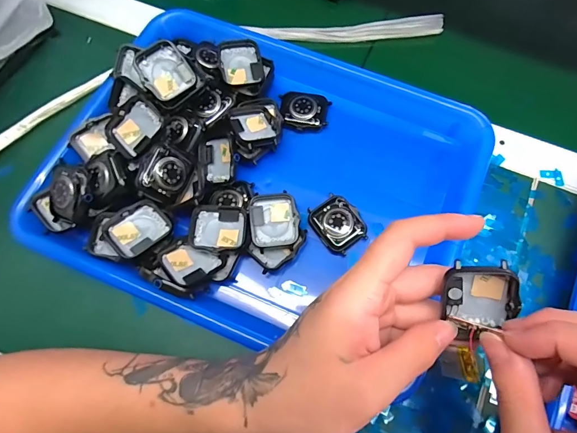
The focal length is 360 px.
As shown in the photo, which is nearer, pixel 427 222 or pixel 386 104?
pixel 427 222

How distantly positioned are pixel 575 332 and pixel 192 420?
0.183m

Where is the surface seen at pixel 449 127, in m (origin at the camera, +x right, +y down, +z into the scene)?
(0.144, -0.080, 0.307)

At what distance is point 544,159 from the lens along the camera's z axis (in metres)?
0.309

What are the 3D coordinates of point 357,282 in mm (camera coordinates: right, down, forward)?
(34, 31, 170)

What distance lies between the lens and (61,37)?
386 mm

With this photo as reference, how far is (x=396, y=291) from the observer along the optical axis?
18.8cm

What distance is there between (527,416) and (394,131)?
246 mm

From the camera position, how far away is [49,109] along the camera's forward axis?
1.166 ft

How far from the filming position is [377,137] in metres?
0.331

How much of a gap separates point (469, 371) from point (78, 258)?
10.77 inches

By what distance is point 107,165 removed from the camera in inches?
11.30

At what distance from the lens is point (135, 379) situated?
0.206 metres

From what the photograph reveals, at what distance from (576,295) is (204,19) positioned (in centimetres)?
40.6

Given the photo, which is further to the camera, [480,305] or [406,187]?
[406,187]

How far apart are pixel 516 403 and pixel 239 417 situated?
13.2 centimetres

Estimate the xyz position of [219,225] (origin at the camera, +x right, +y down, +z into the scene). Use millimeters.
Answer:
(-54, 7, 298)

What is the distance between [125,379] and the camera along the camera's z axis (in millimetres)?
209

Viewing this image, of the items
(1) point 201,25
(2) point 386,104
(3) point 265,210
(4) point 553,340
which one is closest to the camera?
(4) point 553,340

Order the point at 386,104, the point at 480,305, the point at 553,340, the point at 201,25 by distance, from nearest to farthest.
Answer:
1. the point at 553,340
2. the point at 480,305
3. the point at 386,104
4. the point at 201,25

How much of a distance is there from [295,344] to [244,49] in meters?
0.270

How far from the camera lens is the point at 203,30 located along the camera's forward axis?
36.9cm

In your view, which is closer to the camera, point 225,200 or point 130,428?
point 130,428
